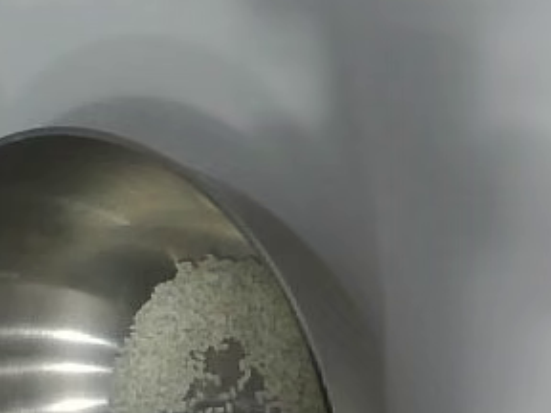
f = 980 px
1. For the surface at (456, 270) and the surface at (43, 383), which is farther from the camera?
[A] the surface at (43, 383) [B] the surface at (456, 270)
A
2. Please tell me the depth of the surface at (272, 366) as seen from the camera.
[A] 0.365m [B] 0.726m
A
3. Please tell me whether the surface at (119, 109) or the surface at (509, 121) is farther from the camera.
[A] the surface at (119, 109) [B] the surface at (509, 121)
A
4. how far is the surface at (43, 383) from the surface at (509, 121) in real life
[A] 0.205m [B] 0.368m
A
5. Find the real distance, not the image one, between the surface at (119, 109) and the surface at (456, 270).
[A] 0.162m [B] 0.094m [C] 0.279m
A
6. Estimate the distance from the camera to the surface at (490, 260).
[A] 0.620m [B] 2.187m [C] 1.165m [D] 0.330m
D
